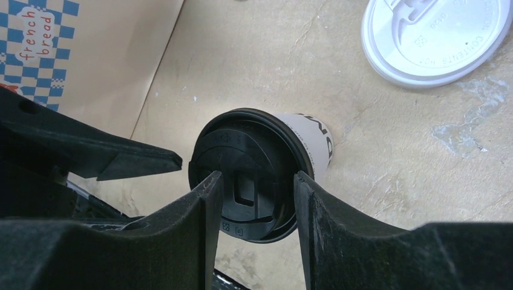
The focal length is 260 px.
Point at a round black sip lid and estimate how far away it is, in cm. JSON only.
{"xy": [248, 147], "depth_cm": 14.6}
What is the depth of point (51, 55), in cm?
25.2
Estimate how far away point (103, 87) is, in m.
0.32
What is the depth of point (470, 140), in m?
0.20
